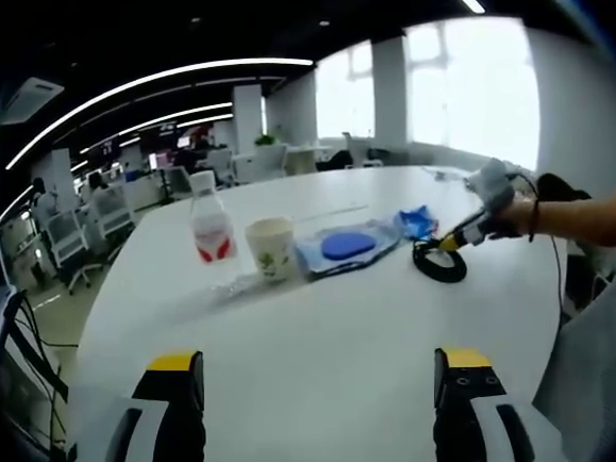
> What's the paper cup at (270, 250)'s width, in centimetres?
6.1 centimetres
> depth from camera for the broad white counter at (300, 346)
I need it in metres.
0.236 metres
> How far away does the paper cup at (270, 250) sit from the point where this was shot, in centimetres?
30.7 centimetres
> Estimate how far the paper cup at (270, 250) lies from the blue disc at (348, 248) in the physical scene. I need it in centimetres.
15.0 centimetres
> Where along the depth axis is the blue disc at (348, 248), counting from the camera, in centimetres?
39.5 centimetres
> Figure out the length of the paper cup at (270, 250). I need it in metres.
0.098 metres
